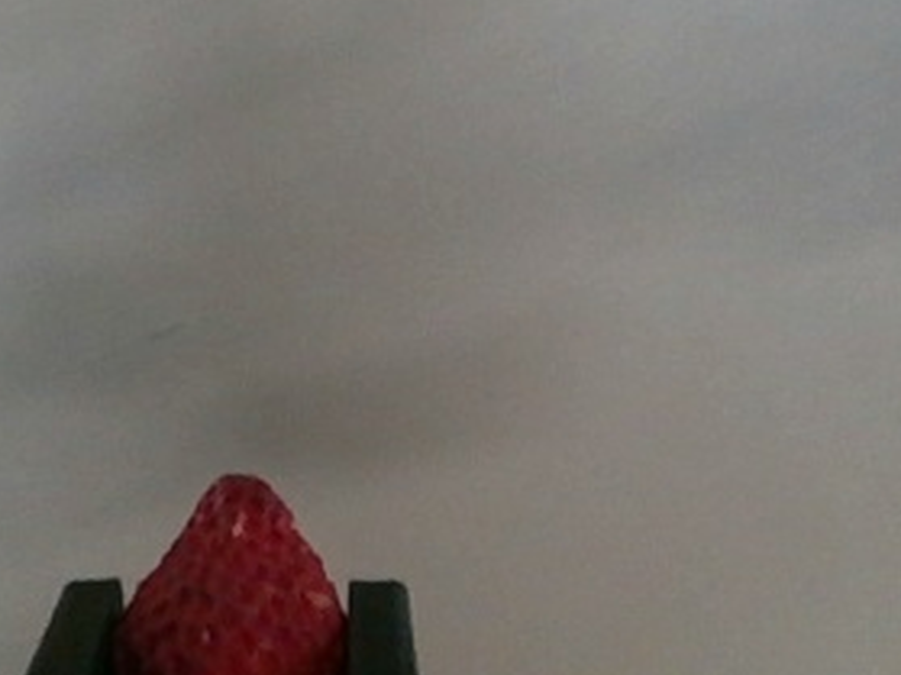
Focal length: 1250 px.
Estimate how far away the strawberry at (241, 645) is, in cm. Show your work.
Actual size ≈ 2.6 cm
Opposite edges: (117, 649), (343, 643)
Size in pixels = sqrt((343 - 117)^2 + (649 - 643)^2) = 226 px
Depth = focal length * actual size / size in pixels = 1250 * 2.6 / 226 = 14.4 cm
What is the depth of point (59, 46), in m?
0.267
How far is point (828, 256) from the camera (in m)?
0.263
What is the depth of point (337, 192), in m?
0.270
